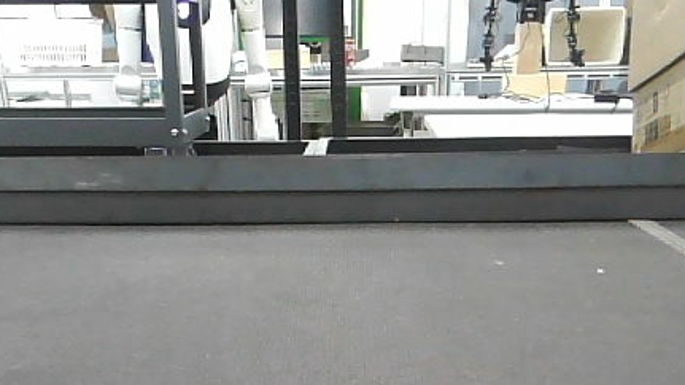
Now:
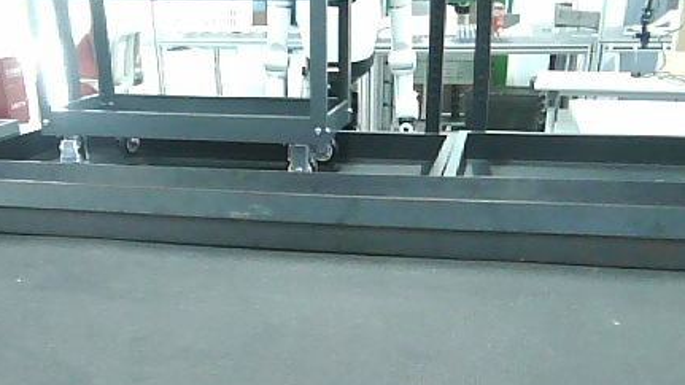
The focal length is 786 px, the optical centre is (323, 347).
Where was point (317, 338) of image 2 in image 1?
[180, 293]
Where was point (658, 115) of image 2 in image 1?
[509, 123]
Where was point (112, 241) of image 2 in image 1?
out of view
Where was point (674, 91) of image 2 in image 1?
[519, 108]
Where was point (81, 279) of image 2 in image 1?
out of view
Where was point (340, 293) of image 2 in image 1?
[206, 255]
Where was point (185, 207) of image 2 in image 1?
[22, 181]
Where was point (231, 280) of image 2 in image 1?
[79, 251]
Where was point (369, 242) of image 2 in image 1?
[234, 210]
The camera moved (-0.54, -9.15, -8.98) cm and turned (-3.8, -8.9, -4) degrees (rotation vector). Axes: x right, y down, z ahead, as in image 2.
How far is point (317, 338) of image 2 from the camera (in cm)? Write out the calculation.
Match in image 1: (180, 293)
Lens distortion: small
Without the rotation = (180, 293) rotated by (3.8, 8.9, 4) degrees = (309, 236)
Parallax in y = 236 − 338 = -102 px
Pixels from centre = 236 − 347 = -111 px
Depth = (focal length × move down − pixels from centre × move ahead) ÷ parallax = (786 × (-9.15) − (-111) × (-8.98)) ÷ (-102) = (-7191.9 − 996.78) ÷ (-102) = -8188.68 ÷ (-102) = 80.3 cm
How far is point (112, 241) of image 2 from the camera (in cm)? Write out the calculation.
Match in image 1: out of view, so can't triangulate
Depth ≈ 109.8 cm
